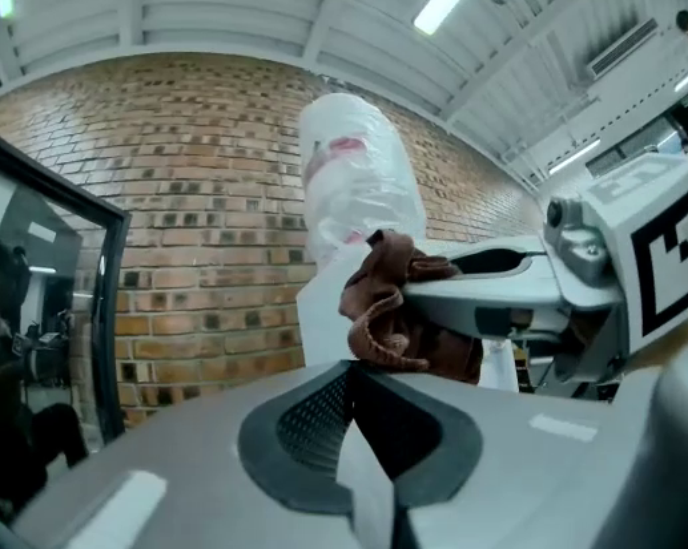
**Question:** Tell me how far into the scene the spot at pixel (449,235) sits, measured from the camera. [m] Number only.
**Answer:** 1.022

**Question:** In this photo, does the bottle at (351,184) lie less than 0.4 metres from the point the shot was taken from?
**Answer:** Yes.

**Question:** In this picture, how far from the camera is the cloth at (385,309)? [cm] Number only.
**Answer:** 11.2

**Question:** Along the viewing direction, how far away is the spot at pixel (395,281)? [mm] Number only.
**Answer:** 129

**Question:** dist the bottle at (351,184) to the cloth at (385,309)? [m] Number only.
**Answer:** 0.263

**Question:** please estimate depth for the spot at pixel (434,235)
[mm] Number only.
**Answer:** 957

